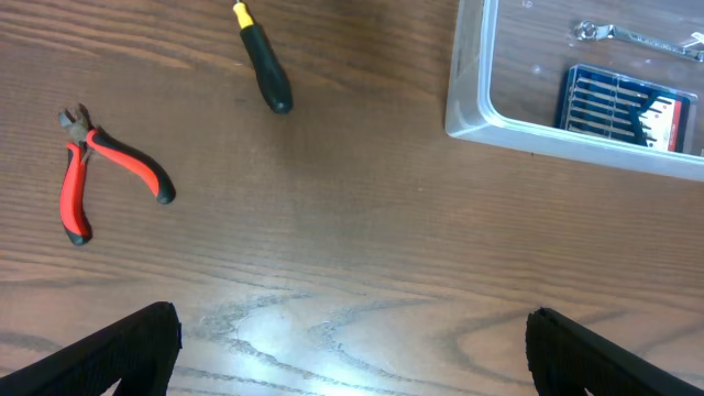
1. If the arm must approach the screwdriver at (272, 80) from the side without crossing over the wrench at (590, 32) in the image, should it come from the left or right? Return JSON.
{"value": "left"}
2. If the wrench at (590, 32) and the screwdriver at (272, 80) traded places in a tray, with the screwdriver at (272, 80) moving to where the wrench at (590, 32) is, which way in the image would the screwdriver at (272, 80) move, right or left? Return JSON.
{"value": "right"}
